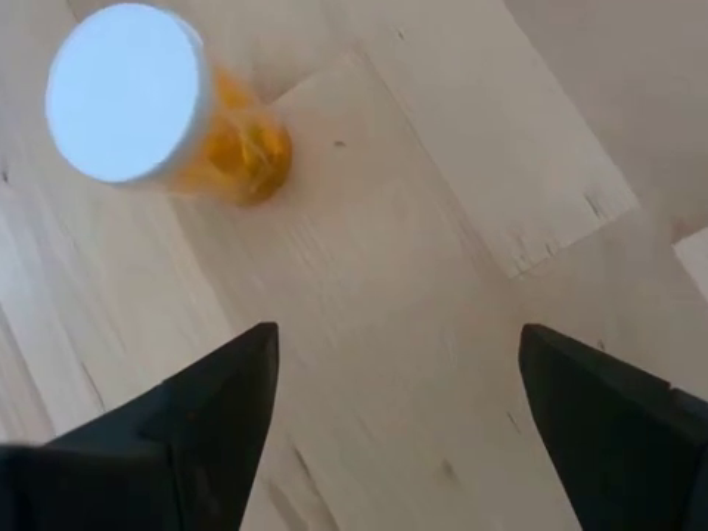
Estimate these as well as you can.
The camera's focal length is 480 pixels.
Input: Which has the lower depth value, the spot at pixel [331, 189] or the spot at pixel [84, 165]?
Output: The spot at pixel [84, 165], by the look of it.
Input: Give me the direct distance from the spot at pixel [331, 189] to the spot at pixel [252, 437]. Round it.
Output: About 4 in, straight-line.
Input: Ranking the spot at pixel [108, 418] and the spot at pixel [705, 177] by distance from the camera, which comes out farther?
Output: I think the spot at pixel [705, 177].
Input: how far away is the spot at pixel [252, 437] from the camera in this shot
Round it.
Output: Looks like 3 in.
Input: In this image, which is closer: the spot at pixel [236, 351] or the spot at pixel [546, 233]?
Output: The closer one is the spot at pixel [236, 351].
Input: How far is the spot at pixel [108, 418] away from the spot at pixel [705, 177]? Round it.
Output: They're about 7 in apart.
